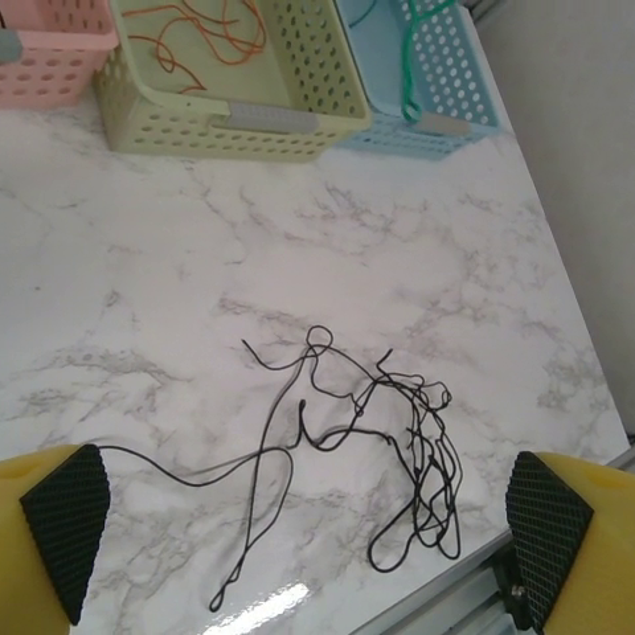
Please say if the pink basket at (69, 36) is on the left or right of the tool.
left
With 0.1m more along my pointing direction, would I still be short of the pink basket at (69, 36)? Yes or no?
yes
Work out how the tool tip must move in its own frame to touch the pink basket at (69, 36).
left: 0.143m / up: 0.070m / forward: 0.269m
